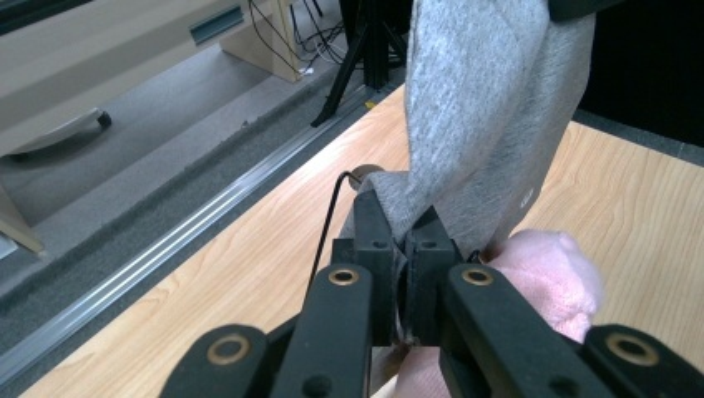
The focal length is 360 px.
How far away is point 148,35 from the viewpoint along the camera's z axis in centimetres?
111.1

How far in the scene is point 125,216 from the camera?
3.982 ft

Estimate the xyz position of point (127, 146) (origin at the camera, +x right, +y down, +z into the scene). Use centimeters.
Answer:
(-90.5, -21.1, 143.6)

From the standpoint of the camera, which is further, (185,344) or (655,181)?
(655,181)

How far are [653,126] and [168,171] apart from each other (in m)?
1.672

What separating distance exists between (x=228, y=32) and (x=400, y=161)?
112.4 centimetres

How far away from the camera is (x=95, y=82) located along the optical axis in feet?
3.483

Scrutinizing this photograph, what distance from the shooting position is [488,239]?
193 mm

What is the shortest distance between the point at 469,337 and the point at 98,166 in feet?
5.452

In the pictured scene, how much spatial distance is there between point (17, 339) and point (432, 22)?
4.455 ft

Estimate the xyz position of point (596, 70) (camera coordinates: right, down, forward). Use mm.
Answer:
(776, -410, 1135)

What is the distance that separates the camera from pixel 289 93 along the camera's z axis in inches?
62.35

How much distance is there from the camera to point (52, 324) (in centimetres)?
99.3

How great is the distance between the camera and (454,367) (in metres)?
0.071

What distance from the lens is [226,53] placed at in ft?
6.031

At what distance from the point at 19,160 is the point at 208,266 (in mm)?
1596

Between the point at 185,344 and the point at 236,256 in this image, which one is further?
the point at 236,256

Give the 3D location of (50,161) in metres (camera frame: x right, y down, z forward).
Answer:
(-1.201, -0.149, 1.420)

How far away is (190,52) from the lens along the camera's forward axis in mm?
1232

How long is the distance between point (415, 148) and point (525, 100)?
0.095m

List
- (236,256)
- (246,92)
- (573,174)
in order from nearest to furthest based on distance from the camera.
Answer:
(236,256), (573,174), (246,92)

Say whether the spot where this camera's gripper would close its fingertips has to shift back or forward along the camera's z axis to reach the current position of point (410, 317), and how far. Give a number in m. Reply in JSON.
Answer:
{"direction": "back", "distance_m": 0.031}

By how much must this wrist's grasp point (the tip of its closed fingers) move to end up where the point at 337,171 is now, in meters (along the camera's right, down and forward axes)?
(-0.029, -0.043, 0.352)

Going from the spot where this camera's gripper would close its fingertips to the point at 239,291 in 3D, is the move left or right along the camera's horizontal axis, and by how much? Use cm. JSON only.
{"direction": "left", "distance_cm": 12.6}

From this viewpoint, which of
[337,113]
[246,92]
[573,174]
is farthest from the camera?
[246,92]

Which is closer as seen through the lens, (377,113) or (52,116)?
(377,113)

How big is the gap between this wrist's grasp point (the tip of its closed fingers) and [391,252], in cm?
3.3
